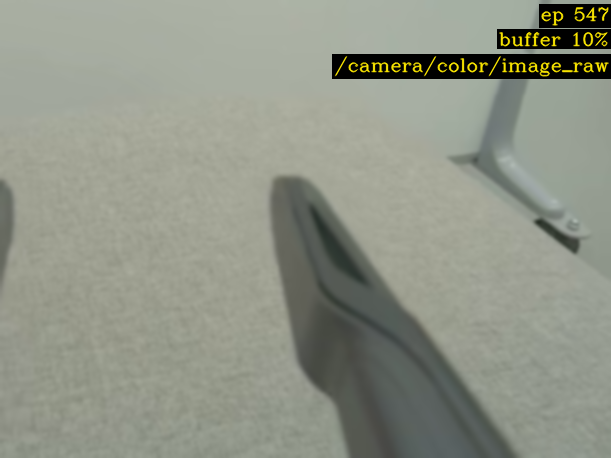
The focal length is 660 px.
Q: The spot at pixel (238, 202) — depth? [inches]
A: 14.8 inches
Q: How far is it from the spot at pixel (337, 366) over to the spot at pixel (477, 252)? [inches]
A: 12.1 inches
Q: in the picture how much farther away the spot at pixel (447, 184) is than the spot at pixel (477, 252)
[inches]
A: 2.5 inches
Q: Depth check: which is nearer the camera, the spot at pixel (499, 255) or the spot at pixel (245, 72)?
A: the spot at pixel (499, 255)
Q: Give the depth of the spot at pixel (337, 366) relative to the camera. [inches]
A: 3.4 inches
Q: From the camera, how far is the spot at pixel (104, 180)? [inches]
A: 14.8 inches
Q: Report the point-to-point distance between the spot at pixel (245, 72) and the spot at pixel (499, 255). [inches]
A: 20.6 inches
